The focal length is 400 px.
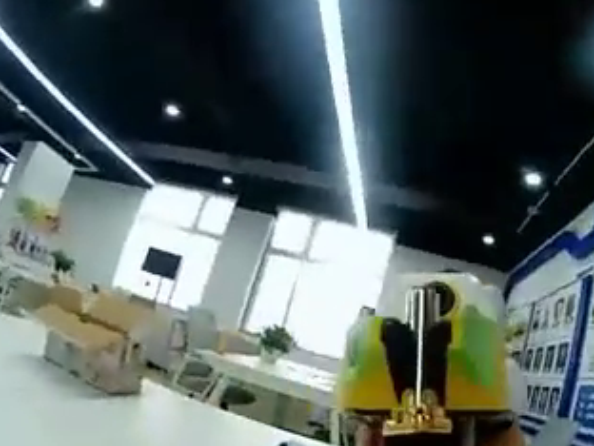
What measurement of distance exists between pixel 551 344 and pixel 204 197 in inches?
186.39

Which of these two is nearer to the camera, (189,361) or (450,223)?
(189,361)

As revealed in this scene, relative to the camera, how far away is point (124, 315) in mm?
872

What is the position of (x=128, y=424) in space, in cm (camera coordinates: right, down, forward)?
(-30.9, 31.2, 58.1)

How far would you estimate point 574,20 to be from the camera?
5.573 feet

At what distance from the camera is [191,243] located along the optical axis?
5404 millimetres

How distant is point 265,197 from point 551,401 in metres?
4.271

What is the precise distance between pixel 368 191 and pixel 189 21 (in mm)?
2609

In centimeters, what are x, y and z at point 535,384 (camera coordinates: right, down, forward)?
(185.5, 126.6, 258.3)

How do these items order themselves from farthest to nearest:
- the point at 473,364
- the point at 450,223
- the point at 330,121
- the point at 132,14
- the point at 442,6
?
the point at 450,223
the point at 330,121
the point at 132,14
the point at 442,6
the point at 473,364

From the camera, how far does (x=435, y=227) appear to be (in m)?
4.637

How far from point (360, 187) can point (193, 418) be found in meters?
3.374

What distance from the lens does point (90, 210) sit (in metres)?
5.872

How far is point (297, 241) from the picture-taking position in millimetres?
5201

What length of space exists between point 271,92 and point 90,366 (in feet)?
10.244

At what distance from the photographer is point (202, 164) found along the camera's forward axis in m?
4.966

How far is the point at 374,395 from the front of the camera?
106 millimetres

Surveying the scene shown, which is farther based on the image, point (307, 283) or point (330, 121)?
point (307, 283)

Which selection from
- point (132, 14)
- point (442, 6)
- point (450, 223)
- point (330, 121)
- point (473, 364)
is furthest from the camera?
point (450, 223)

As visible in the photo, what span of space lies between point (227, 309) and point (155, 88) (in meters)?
2.737

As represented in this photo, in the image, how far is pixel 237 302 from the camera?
16.244ft

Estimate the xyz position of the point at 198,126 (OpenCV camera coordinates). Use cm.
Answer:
(-115.7, -109.6, 443.1)

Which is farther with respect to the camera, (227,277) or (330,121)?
(227,277)
